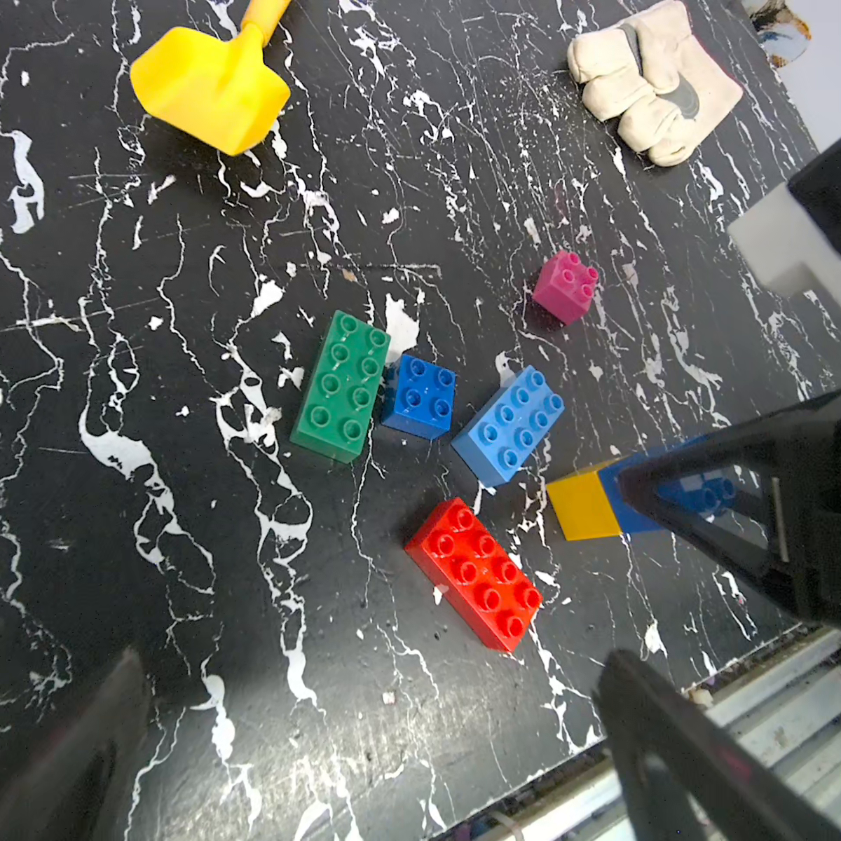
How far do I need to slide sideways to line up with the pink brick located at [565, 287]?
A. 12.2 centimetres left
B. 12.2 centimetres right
B. 12.2 centimetres right
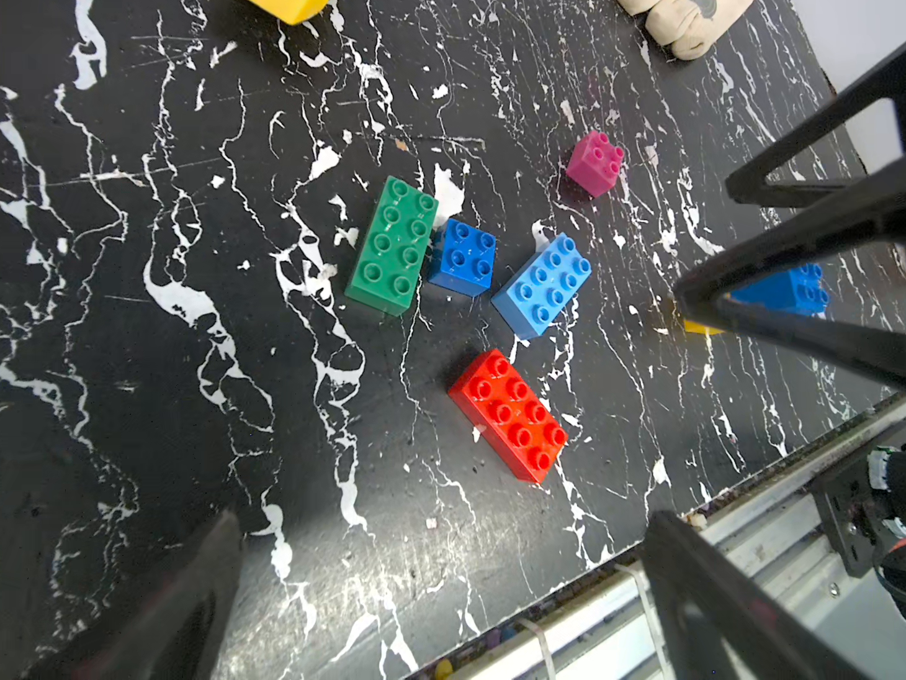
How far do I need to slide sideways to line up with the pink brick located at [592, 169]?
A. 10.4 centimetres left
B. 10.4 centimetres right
B. 10.4 centimetres right
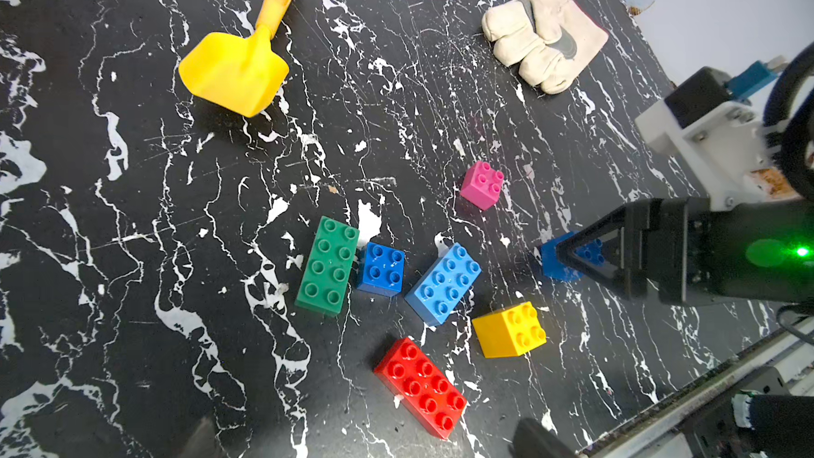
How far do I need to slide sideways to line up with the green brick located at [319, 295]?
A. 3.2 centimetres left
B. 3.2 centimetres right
A. 3.2 centimetres left
